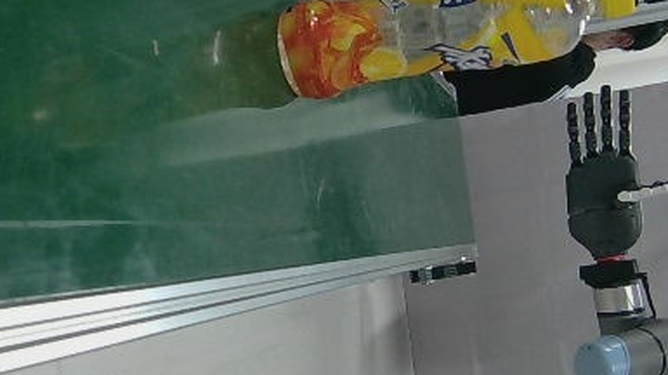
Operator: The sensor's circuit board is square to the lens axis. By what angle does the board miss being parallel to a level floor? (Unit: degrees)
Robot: 74 degrees.
